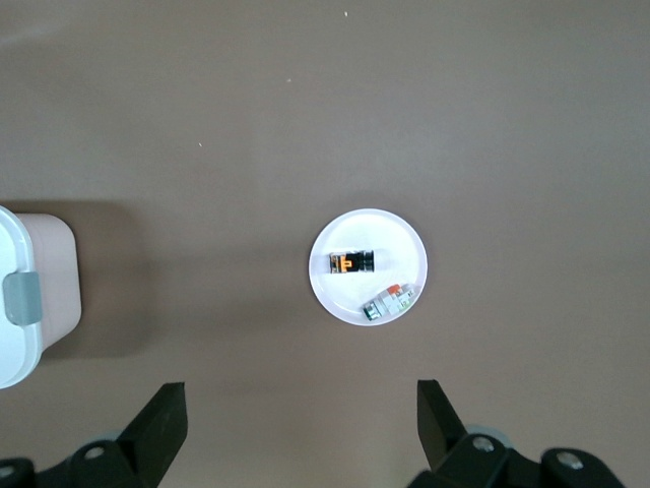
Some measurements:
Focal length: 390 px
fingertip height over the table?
0.464 m
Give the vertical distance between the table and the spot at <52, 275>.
0.094 m
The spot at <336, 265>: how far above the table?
0.027 m
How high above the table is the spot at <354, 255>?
0.033 m
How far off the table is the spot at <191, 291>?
0.000 m
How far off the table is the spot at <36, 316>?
0.148 m
